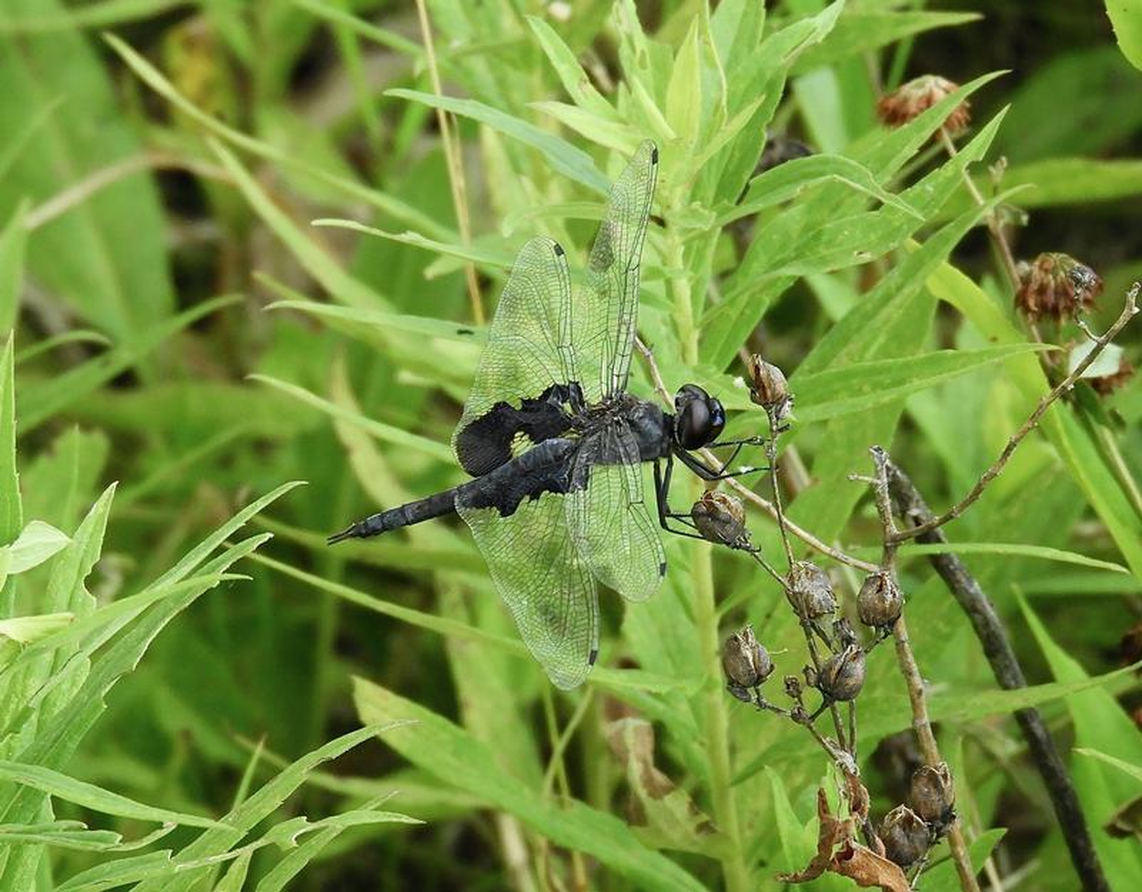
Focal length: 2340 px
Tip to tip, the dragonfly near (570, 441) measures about 75 mm.
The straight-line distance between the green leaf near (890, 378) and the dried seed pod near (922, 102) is 60 mm.
